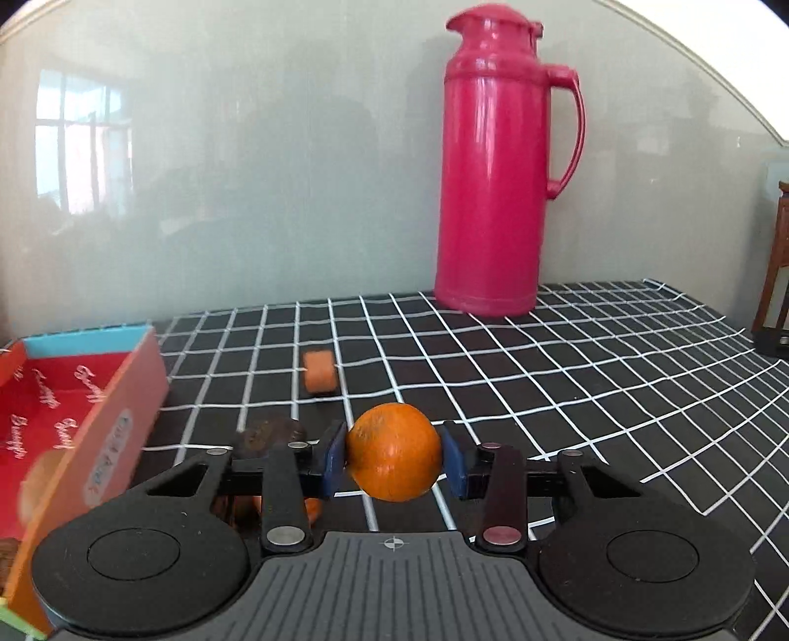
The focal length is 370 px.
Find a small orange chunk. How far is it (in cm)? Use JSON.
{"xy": [321, 371], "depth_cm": 26.6}
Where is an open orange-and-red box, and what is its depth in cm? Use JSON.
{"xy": [119, 424], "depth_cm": 17.3}
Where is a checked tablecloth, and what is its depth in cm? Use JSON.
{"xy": [567, 395], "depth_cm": 27.7}
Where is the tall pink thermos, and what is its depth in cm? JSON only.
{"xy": [498, 163], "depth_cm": 35.3}
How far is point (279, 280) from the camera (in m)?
0.462
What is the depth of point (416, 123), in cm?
41.5
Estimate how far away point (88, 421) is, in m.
0.141
